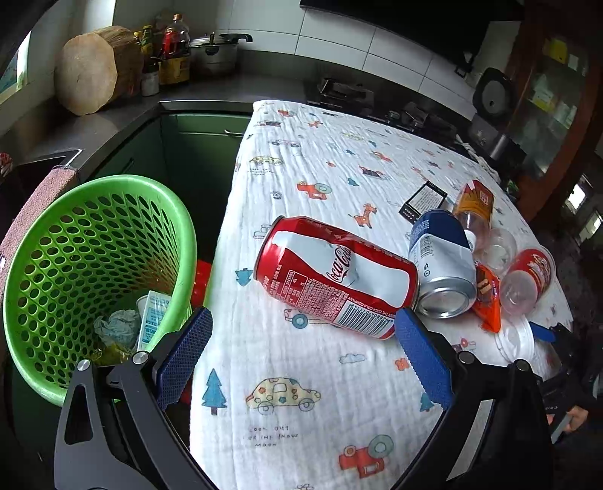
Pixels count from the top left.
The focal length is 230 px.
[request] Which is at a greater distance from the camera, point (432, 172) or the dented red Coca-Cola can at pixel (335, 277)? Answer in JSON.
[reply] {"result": "point (432, 172)"}
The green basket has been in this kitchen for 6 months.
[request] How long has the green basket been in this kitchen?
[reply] 6 months
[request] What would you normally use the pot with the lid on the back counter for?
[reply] Cooking food
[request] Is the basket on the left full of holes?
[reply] Yes, it is.
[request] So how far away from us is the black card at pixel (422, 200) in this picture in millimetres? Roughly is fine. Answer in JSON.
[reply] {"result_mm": 304}
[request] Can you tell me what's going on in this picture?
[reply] A gripper reaches toward a red soda can lying among other cans and packaging on a cloth with a printed pattern, with a green basket to the left and a kitchen counter behind.
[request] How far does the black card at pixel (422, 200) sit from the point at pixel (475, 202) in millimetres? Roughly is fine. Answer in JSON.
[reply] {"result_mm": 83}
